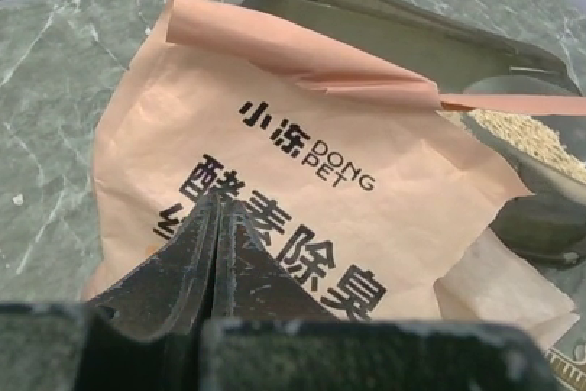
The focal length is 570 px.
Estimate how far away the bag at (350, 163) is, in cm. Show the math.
Actual size ≈ 18.8 cm
Opposite edges: (96, 141), (518, 178)
Size in the image = √((518 − 96)² + (178 − 141)²) = 424 px
Depth = focal length × actual size ÷ size in the image = 570 × 18.8 ÷ 424 = 25.3 cm
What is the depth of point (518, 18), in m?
0.76
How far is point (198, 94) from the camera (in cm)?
24.0
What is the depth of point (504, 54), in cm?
56.8
